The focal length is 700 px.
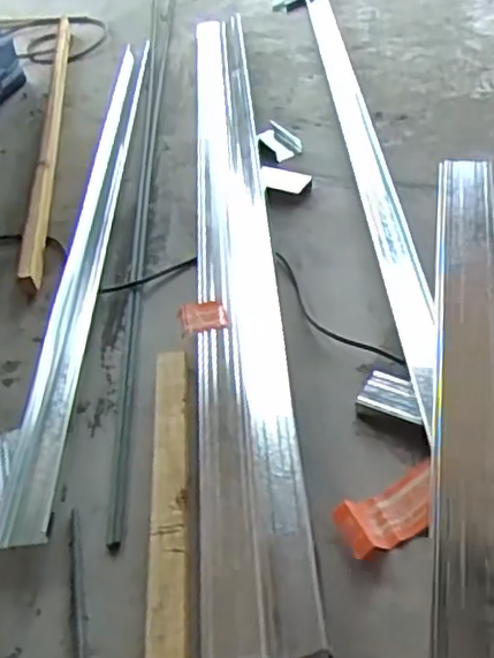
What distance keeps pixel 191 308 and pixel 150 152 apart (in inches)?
17.48

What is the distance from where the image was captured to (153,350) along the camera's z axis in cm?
83.3

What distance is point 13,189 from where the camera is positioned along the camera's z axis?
116.1 centimetres

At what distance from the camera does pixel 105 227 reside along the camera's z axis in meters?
1.021

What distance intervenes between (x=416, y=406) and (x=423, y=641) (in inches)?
8.61

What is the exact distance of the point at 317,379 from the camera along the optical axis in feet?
2.493

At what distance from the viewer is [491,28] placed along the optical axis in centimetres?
135.2

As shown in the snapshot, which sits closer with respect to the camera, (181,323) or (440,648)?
(440,648)

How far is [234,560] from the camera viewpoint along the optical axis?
60.7 centimetres

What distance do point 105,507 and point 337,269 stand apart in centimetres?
40.6

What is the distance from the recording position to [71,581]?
25.41 inches

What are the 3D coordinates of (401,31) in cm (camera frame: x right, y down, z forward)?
(32.1, -61.8, 140.4)

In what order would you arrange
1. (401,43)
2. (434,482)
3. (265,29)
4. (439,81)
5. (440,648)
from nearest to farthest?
1. (440,648)
2. (434,482)
3. (439,81)
4. (401,43)
5. (265,29)

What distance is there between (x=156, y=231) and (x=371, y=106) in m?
0.444

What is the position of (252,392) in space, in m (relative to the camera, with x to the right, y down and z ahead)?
(0.007, 0.066, 0.750)

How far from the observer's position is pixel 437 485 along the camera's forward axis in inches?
24.59

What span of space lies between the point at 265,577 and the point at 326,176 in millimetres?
633

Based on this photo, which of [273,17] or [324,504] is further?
[273,17]

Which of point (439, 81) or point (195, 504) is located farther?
point (439, 81)

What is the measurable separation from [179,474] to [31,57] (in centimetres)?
120.1

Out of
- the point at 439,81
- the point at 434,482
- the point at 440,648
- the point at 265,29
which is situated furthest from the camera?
the point at 265,29

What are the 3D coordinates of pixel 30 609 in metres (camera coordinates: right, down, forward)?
(-0.183, 0.236, 0.634)

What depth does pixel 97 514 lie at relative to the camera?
2.268ft
